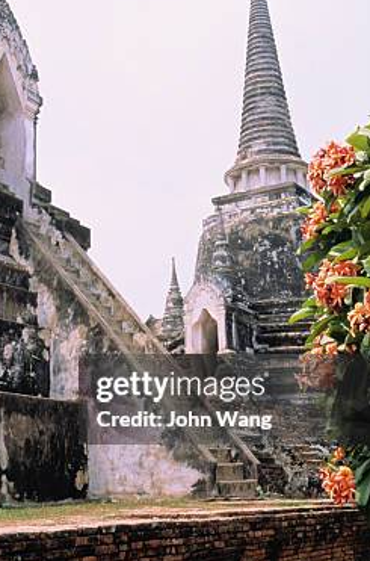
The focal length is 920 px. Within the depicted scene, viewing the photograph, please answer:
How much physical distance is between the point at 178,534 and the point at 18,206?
645cm

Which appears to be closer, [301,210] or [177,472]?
[301,210]

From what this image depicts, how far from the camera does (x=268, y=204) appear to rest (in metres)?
24.5

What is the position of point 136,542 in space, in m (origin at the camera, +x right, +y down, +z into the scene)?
(-0.25, 1.36, 4.83)

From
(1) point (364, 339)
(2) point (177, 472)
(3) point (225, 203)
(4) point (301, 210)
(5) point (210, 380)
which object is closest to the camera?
(1) point (364, 339)

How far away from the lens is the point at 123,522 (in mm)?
4892

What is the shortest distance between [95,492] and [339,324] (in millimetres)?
7253

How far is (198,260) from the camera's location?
2407 centimetres

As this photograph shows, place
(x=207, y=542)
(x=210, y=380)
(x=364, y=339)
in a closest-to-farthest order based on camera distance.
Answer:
(x=364, y=339) < (x=207, y=542) < (x=210, y=380)

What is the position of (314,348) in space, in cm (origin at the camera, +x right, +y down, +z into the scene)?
(47, 25, 339)

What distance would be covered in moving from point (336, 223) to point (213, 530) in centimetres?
274

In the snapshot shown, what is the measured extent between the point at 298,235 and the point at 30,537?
20010 mm

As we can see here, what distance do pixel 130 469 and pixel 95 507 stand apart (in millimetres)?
1804

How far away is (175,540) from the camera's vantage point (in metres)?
5.19

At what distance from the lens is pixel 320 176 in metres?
3.41

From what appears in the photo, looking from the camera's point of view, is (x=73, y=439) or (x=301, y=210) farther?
(x=73, y=439)

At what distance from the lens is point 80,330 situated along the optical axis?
35.7 ft

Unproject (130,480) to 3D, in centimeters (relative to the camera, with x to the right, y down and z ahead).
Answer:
(-59, 214, 994)

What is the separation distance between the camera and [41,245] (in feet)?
36.3

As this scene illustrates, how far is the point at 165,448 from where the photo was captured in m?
9.86

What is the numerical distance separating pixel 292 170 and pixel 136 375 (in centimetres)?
1581

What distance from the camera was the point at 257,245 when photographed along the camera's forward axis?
78.6 feet

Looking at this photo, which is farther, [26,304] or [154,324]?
[154,324]
